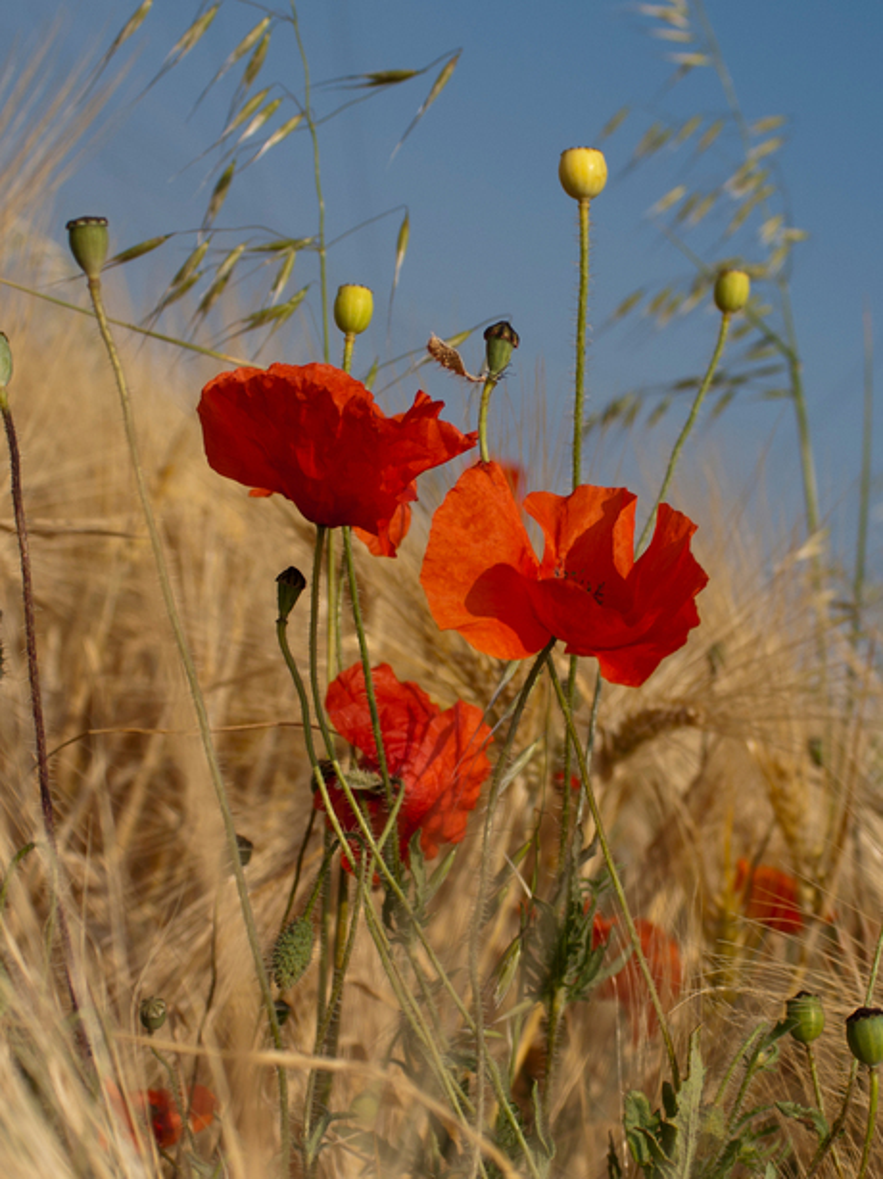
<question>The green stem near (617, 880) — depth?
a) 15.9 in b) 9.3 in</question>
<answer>a</answer>
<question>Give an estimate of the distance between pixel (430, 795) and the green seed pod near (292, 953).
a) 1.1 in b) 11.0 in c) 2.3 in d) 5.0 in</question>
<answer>c</answer>
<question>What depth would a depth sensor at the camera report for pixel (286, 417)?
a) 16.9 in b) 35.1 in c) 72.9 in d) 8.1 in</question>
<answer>a</answer>
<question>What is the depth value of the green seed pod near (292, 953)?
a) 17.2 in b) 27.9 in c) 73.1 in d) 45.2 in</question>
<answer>a</answer>
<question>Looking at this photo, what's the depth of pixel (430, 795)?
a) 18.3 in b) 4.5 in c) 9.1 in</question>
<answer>a</answer>
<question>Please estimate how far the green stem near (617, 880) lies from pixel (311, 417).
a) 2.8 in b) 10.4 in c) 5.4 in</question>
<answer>c</answer>
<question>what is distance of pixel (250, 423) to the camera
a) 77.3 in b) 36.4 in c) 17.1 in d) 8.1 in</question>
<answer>c</answer>
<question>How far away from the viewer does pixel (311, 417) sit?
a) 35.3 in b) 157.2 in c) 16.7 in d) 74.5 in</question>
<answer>c</answer>
